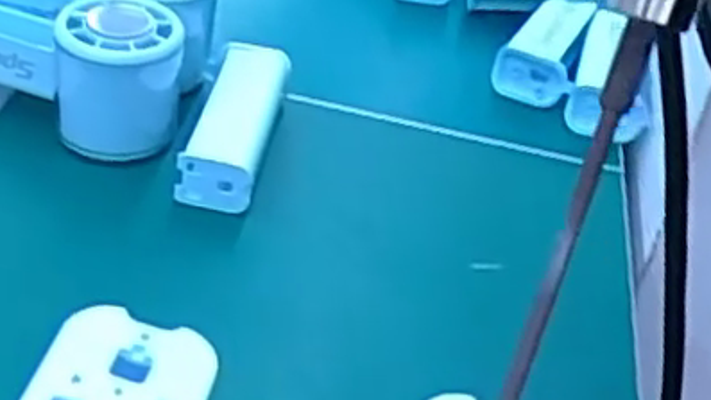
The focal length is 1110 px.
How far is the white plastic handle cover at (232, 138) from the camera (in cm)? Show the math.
Endpoints: (258, 45), (205, 210)
Real size ≈ 8.1 cm
Size in the image = √((258 − 205)² + (210 − 45)²) = 173 px
Depth = focal length × real size / size in the image = 1110 × 8.1 / 173 = 52.0 cm
